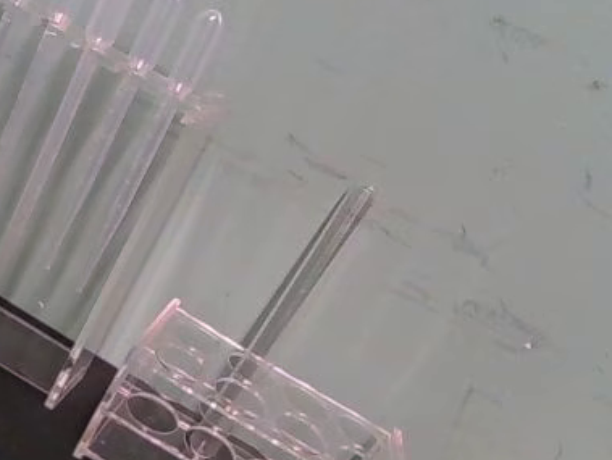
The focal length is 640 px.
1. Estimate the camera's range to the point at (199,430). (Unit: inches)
14.6 in
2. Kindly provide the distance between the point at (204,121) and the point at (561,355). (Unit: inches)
9.3 in
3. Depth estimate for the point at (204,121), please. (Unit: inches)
13.2 in
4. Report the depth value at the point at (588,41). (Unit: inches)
13.3 in
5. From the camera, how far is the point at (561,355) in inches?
14.6 in
